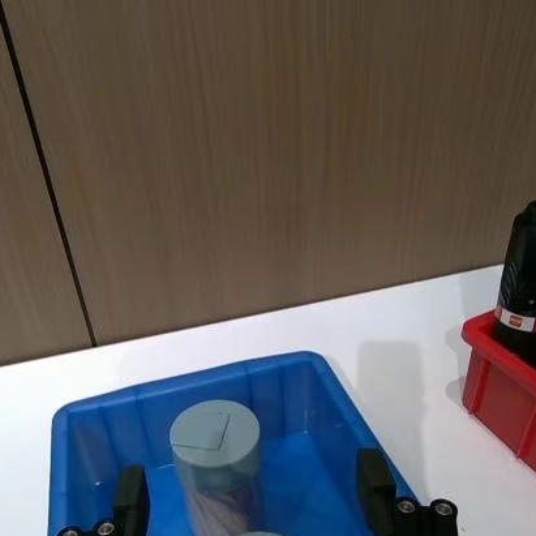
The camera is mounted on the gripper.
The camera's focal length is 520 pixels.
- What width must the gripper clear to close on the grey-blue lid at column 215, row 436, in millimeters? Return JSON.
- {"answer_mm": 44}
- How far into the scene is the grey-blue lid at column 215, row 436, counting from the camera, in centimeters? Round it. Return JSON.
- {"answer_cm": 27}
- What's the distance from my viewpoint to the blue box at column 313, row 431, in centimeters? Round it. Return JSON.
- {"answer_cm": 36}
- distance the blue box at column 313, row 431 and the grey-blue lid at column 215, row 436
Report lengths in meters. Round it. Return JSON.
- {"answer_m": 0.11}
